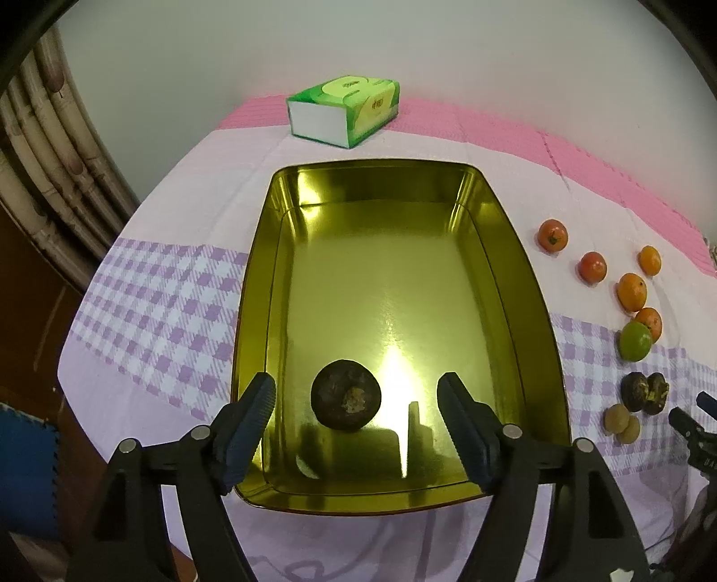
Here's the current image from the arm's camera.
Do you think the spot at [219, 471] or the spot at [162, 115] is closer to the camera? The spot at [219, 471].
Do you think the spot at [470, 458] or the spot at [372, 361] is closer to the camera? The spot at [470, 458].
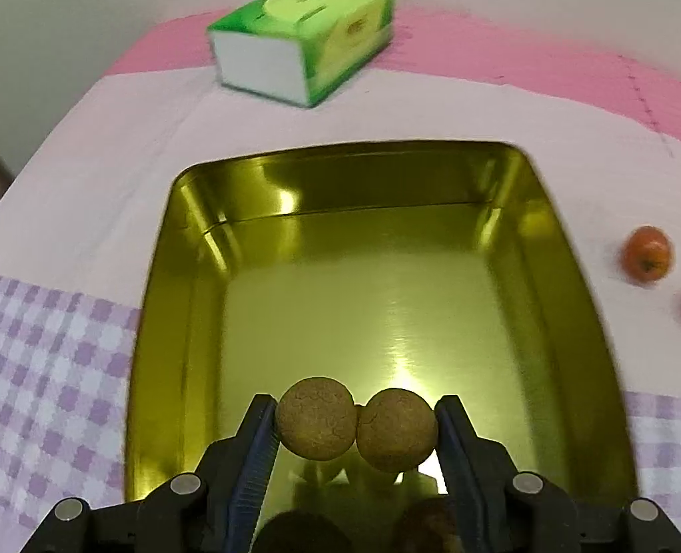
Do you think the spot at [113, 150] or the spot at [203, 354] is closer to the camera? The spot at [203, 354].
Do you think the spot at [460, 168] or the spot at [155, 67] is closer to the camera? The spot at [460, 168].
